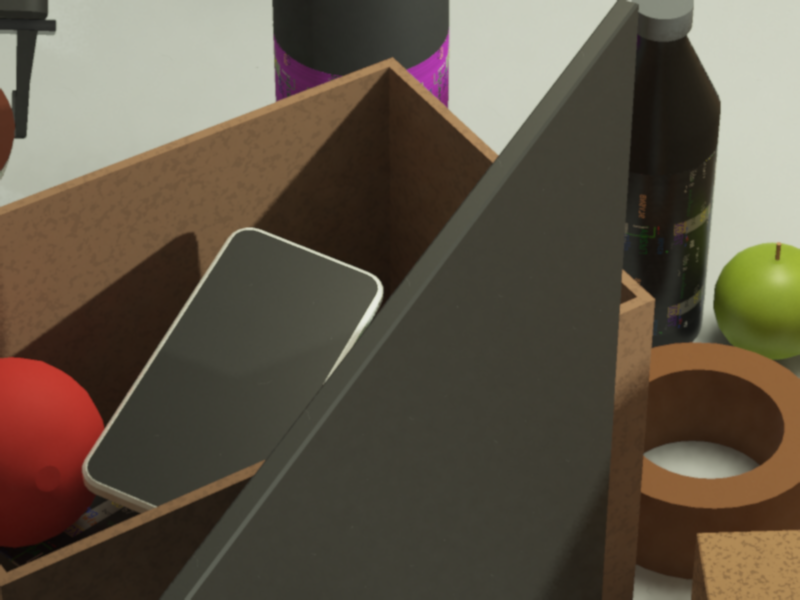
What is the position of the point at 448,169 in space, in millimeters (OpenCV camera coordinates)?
(22, -58, 1328)

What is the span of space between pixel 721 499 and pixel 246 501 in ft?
1.785

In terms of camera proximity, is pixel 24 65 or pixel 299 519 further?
pixel 24 65

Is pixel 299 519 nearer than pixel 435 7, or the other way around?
pixel 299 519

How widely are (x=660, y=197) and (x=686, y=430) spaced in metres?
0.117

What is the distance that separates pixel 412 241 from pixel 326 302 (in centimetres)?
10.9

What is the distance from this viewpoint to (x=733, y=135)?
1663 mm

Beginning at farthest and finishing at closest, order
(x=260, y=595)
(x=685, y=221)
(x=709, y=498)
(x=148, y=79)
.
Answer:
1. (x=148, y=79)
2. (x=685, y=221)
3. (x=709, y=498)
4. (x=260, y=595)

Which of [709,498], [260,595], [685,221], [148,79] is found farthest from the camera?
[148,79]

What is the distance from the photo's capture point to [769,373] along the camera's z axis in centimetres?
144.1

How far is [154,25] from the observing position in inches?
68.64

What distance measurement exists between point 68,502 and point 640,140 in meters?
0.355

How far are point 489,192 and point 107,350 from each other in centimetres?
40.5

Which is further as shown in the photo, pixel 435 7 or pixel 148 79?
pixel 148 79

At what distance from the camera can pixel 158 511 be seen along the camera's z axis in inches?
44.34

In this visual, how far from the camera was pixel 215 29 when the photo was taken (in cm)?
174.0

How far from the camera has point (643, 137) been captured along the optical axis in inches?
56.31

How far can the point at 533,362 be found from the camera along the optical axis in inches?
42.18

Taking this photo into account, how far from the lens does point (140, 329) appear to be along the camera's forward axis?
4.424ft

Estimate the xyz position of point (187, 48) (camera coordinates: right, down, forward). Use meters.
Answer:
(-0.124, -0.146, 1.726)

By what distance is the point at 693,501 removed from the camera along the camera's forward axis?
4.508ft

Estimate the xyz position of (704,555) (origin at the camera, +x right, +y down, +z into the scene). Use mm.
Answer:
(137, 115, 1332)

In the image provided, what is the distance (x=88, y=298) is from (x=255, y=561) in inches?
18.05
